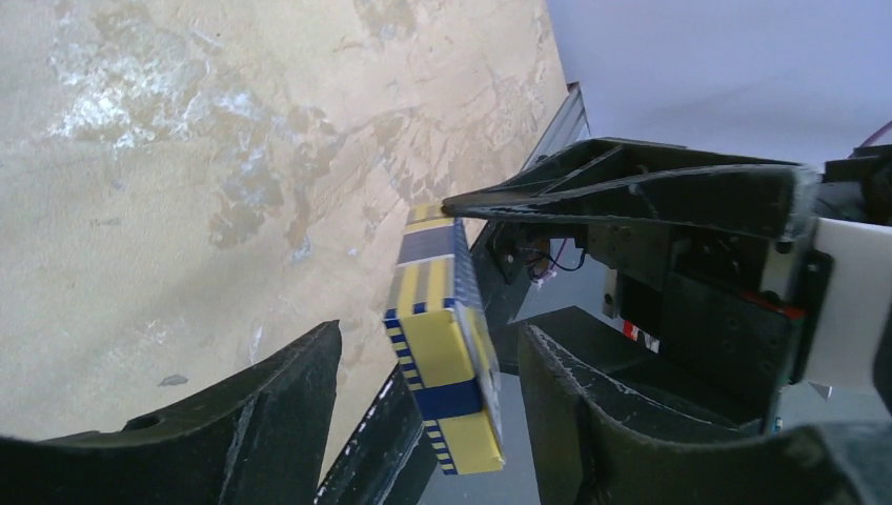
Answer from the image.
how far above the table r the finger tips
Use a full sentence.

To bring its tips level with the table, the hand must descend 0.177 metres.

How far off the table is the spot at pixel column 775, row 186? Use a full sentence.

Relative to the table, the height of the spot at pixel column 775, row 186 is 0.270 metres.

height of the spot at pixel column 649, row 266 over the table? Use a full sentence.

The spot at pixel column 649, row 266 is 0.226 metres above the table.

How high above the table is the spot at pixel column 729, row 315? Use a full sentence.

Measured up from the table, the spot at pixel column 729, row 315 is at 0.257 metres.

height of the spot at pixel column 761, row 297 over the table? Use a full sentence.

Measured up from the table, the spot at pixel column 761, row 297 is at 0.266 metres.

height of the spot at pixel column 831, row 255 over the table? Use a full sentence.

Measured up from the table, the spot at pixel column 831, row 255 is at 0.285 metres.

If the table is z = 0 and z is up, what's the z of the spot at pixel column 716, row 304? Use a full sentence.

The spot at pixel column 716, row 304 is 0.252 metres above the table.

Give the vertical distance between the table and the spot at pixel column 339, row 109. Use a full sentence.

The spot at pixel column 339, row 109 is 0.000 metres above the table.

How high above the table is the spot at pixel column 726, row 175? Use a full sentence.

The spot at pixel column 726, row 175 is 0.257 metres above the table.

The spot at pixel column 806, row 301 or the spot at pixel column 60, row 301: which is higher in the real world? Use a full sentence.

The one that's higher is the spot at pixel column 806, row 301.

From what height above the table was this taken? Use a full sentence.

The camera is 0.268 metres above the table.

